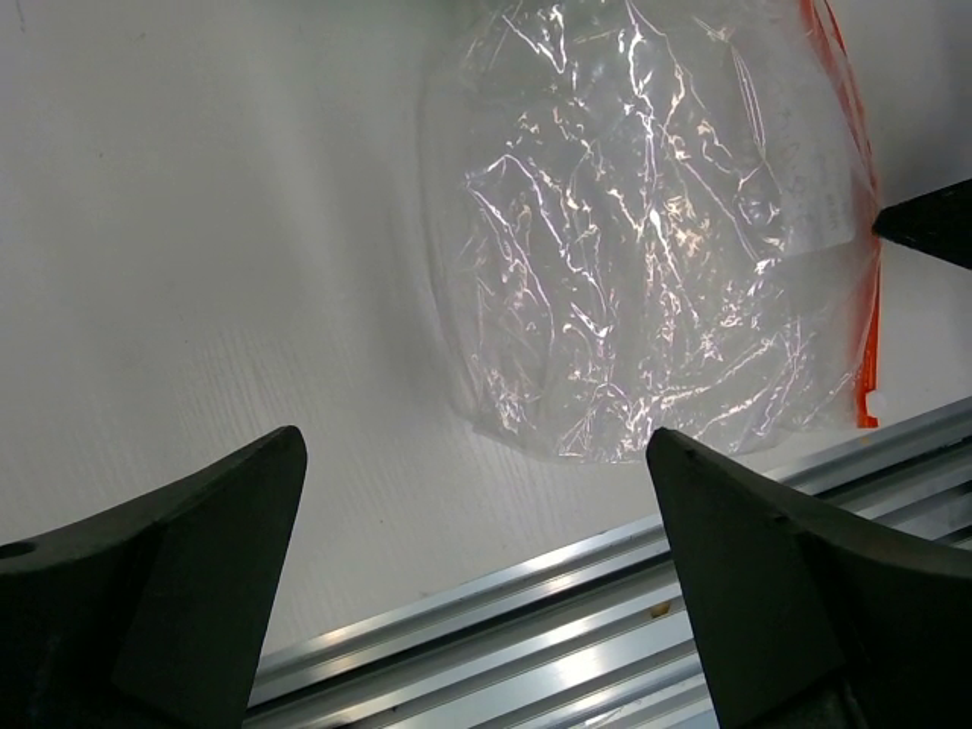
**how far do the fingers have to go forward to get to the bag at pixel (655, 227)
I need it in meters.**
0.179 m.

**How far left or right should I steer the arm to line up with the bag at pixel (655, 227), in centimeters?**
8.9 cm to the right.

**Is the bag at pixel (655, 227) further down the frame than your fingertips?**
No.

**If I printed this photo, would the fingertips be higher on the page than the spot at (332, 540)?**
Yes.

